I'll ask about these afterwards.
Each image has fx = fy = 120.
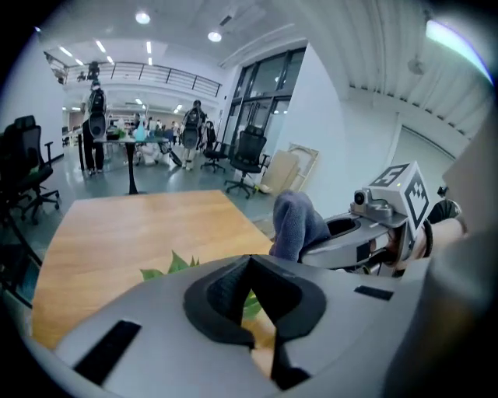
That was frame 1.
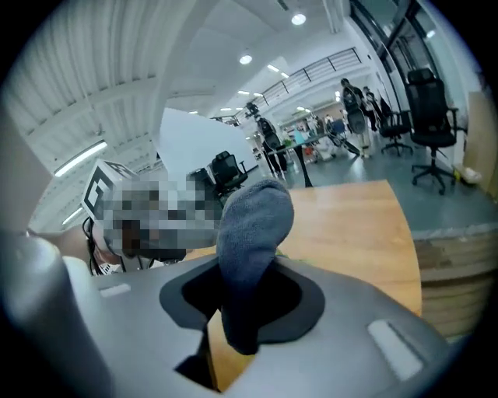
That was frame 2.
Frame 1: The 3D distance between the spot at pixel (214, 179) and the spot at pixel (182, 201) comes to one hundred ninety-five centimetres.
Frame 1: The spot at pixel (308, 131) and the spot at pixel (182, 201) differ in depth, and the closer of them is the spot at pixel (182, 201).
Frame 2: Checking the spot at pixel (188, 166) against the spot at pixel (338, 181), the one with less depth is the spot at pixel (338, 181).
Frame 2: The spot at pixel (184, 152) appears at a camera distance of three hundred thirty-three centimetres.
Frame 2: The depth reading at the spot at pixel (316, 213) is fifty-six centimetres.
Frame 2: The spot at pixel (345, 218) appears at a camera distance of forty-three centimetres.
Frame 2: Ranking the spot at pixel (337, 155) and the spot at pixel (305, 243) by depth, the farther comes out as the spot at pixel (337, 155).
